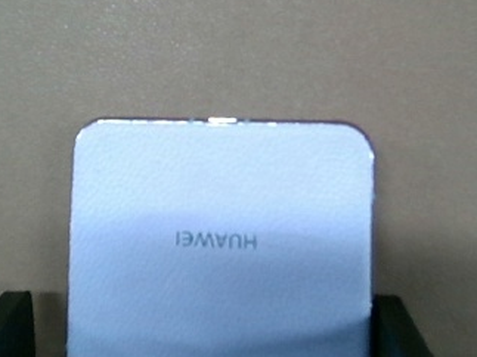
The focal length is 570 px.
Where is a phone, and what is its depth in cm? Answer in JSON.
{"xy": [219, 309], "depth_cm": 13.7}
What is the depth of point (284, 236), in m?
0.14
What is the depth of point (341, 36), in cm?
15.9
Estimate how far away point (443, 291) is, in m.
0.15
